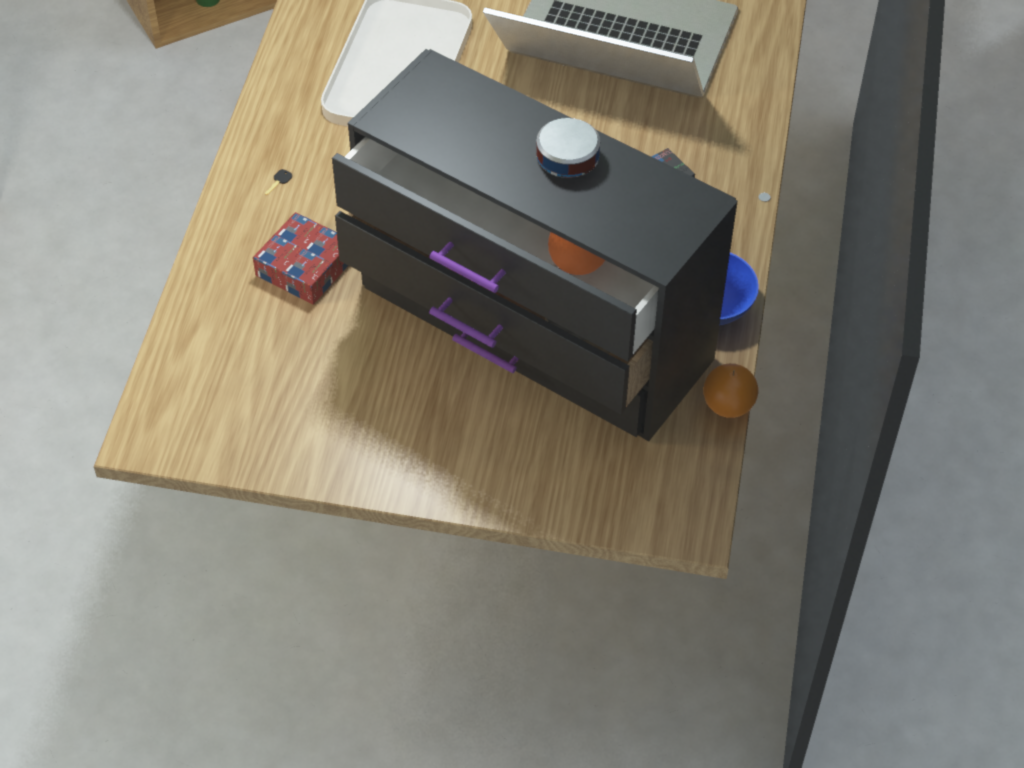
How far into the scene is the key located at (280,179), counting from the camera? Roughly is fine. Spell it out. Two hundred ninety-six centimetres
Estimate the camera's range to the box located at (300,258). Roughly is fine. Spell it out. Two hundred eighty-one centimetres
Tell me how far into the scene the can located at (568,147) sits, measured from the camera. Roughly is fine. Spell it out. Two hundred forty-nine centimetres
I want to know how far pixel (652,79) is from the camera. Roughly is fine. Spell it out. Three hundred five centimetres
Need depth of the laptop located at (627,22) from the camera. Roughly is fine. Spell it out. Three hundred eighteen centimetres
